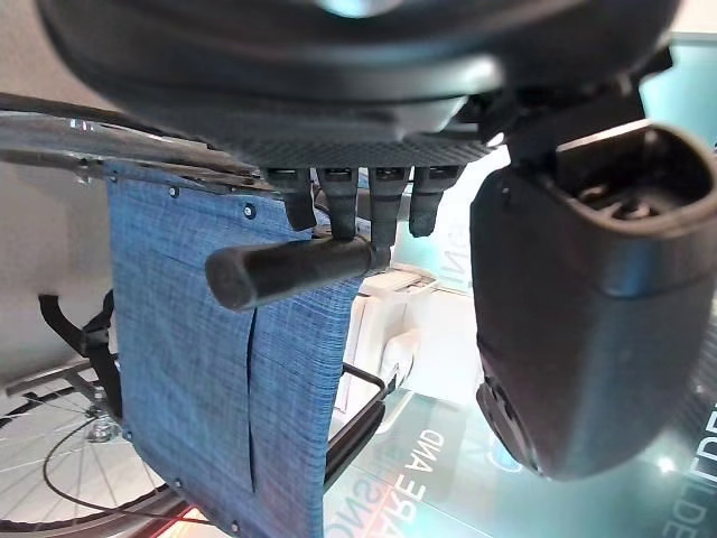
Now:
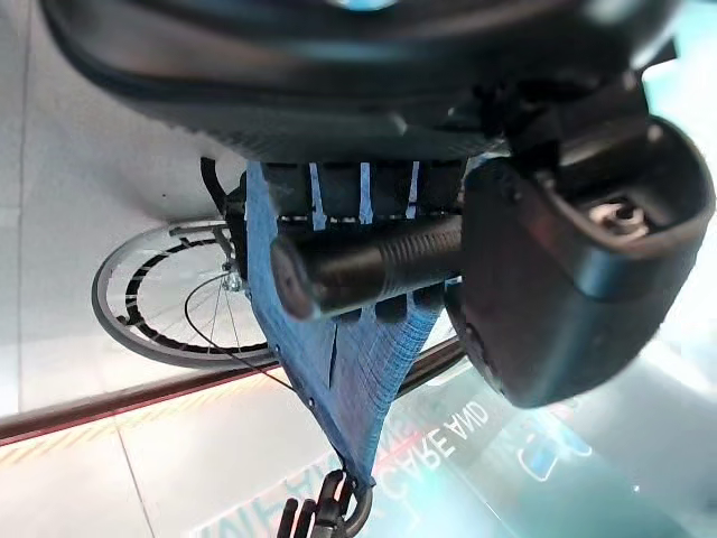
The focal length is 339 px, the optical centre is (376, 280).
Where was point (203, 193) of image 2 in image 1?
[48, 335]
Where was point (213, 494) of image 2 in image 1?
out of view
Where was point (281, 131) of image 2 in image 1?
on the gripper
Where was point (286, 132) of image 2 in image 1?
on the gripper
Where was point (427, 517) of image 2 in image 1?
out of view
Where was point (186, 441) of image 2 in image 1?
out of view
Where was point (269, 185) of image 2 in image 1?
on the gripper
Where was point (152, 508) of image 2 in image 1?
out of view
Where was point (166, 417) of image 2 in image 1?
out of view
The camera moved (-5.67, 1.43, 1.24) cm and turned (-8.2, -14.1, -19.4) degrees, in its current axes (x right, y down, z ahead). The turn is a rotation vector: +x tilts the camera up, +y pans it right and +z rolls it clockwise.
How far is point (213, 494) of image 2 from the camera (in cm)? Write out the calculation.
In image 1: out of view, so can't triangulate
Depth by eye ≈ 102.1 cm
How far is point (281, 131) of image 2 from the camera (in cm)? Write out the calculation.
In image 1: it moves with the camera, so can't triangulate
Depth by eye ≈ 6.3 cm
